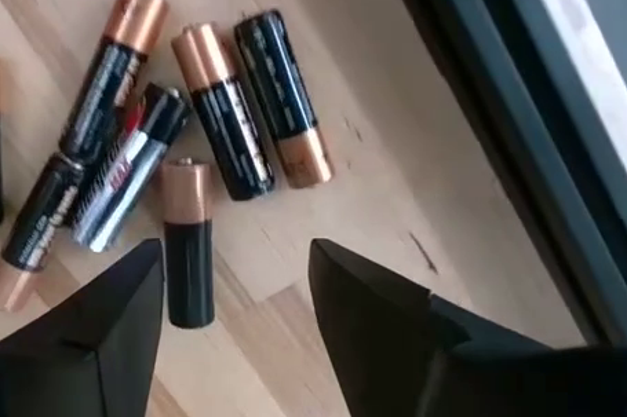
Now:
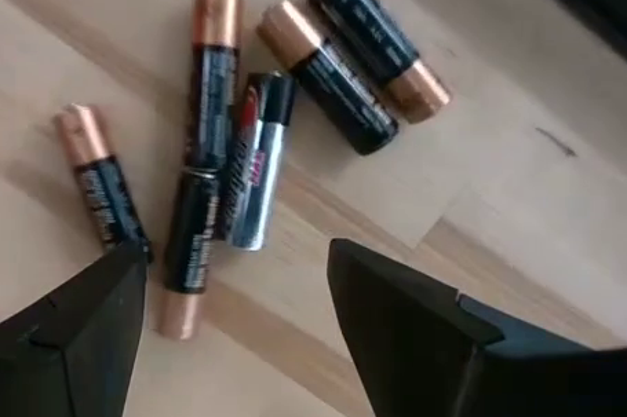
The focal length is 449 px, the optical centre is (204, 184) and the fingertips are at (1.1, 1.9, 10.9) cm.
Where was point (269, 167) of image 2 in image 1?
[134, 180]
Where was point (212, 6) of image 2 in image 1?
[134, 5]
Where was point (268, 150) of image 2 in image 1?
[138, 164]
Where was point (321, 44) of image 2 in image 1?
[227, 80]
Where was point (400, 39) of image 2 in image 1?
[303, 102]
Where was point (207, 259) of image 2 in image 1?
[48, 242]
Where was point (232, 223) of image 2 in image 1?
[81, 218]
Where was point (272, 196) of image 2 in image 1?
[129, 206]
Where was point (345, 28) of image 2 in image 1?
[255, 72]
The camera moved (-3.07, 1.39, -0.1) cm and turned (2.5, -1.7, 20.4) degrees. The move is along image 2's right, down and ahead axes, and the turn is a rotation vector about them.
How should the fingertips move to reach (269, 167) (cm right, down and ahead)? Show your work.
Match in image 1: (134, 180)
Lens distortion: small
Corrected for the turn = (134, 180) rotated by (-2.5, 1.7, -20.4) degrees = (154, 221)
Shift in x = 154 - 269 = -115 px
Pixels from centre = 154 - 204 = -50 px
Depth = (focal length * move right - pixels from centre * move ahead) / shift = (449 * (-3.07) - (-50) * (-0.1)) / (-115) = (-1378.43 - 5) / (-115) = -1383.43 / (-115) = 12.0 cm
Right of the camera = (x - centre x) * depth / focal length = (269 - 204) * 12.0 / 449 = 1.7 cm
Down from the camera = (y - centre y) * depth / focal length = (167 - 184) * 12.0 / 449 = -0.5 cm
Offset = (right, down, depth) - fingertips = (1.7, -0.5, 12.0) - (1.1, 1.9, 10.9) = (0.6, -2.4, 1.1) cm
Between the fingers? no
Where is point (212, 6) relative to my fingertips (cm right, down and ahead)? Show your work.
Match in image 1: (134, 5)
Lens distortion: small
Corrected for the turn = (134, 5) rotated by (-2.5, 1.7, -20.4) degrees = (95, 60)
Shift in x = 95 - 212 = -117 px
Pixels from centre = 95 - 204 = -109 px
Depth = (focal length * move right - pixels from centre * move ahead) / shift = (449 * (-3.07) - (-109) * (-0.1)) / (-117) = (-1378.43 - 10.9) / (-117) = -1389.33 / (-117) = 11.9 cm
Right of the camera = (x - centre x) * depth / focal length = (212 - 204) * 11.9 / 449 = 0.2 cm
Down from the camera = (y - centre y) * depth / focal length = (6 - 184) * 11.9 / 449 = -4.7 cm
Offset = (right, down, depth) - fingertips = (0.2, -4.7, 11.9) - (1.1, 1.9, 10.9) = (-0.9, -6.6, 1.0) cm
Between the fingers? no
